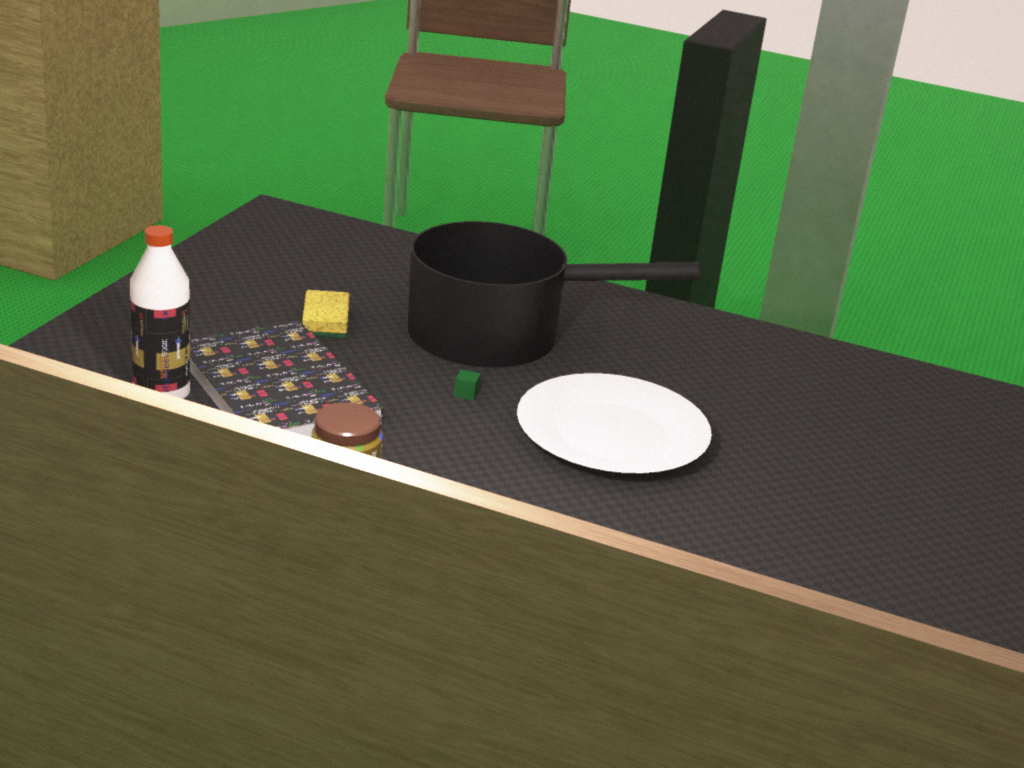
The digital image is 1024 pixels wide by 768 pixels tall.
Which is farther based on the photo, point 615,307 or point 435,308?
point 615,307

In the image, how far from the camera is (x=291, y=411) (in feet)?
5.45

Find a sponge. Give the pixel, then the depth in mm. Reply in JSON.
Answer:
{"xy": [326, 313], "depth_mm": 1882}

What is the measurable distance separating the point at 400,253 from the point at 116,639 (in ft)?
3.24

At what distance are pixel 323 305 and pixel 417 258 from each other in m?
0.15

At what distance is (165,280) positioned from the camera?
1.63m

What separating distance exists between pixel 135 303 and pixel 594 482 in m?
0.55

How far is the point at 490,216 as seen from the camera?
13.671 ft

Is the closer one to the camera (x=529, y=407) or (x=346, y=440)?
(x=346, y=440)

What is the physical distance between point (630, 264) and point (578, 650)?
86.4 centimetres

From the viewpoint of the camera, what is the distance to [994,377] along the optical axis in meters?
3.58

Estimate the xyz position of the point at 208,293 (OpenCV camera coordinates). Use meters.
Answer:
(-0.402, -0.120, 1.955)

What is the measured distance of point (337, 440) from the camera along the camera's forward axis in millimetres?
1497

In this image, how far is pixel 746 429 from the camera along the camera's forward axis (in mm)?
1776

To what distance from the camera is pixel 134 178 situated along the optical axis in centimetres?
374.2

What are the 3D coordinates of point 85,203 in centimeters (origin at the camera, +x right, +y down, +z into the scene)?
(-103.2, -43.7, 357.2)

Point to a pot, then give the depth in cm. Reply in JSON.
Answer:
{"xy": [496, 310], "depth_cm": 181.0}

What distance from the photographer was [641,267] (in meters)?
1.84
